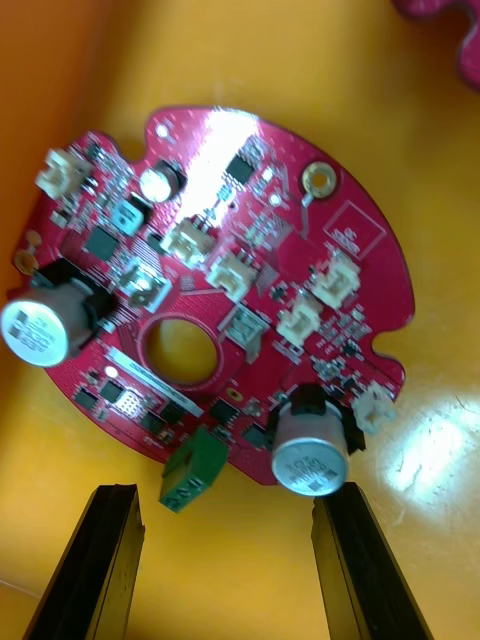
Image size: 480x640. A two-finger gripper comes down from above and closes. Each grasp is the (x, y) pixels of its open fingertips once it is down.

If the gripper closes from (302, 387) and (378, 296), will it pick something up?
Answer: No

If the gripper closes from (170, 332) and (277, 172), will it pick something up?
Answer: Yes

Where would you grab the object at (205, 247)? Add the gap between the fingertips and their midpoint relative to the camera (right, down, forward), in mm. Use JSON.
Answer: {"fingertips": [[177, 306], [253, 201]], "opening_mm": 28, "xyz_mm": [-4, -11, 81]}

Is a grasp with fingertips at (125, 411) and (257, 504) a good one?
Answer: Yes

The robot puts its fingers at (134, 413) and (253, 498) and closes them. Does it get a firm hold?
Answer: Yes

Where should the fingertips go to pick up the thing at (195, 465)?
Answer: [[148, 423], [237, 493]]

